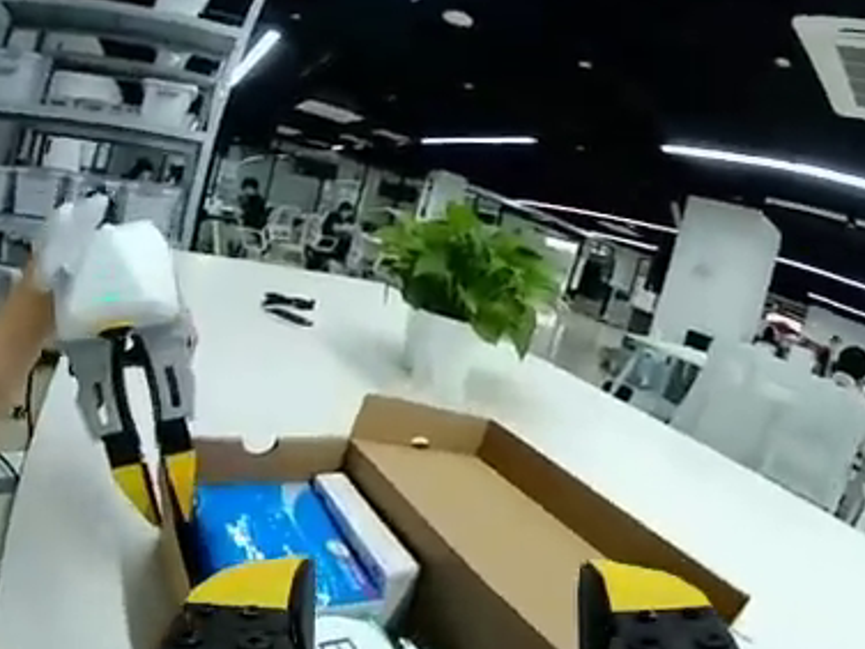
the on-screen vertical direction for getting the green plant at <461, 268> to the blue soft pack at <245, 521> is down
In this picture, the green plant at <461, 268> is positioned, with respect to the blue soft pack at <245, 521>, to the right.
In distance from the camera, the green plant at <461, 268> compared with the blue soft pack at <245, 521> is farther.
